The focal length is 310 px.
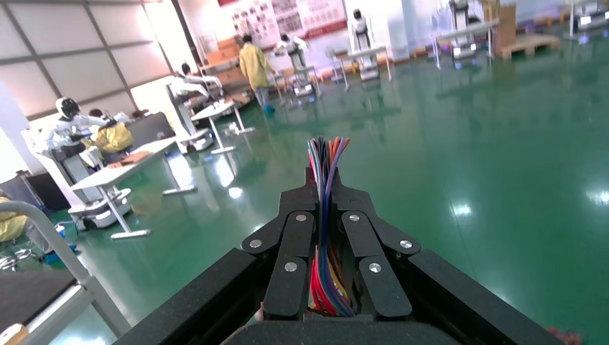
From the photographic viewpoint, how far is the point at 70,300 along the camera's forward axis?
0.659m

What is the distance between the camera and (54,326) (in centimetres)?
62.1

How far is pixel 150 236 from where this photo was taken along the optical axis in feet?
10.283

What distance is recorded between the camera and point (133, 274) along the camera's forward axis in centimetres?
267.0

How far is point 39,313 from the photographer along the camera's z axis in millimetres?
634

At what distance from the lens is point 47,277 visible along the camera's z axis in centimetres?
74.9

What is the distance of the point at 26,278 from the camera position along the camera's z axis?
76.7 cm
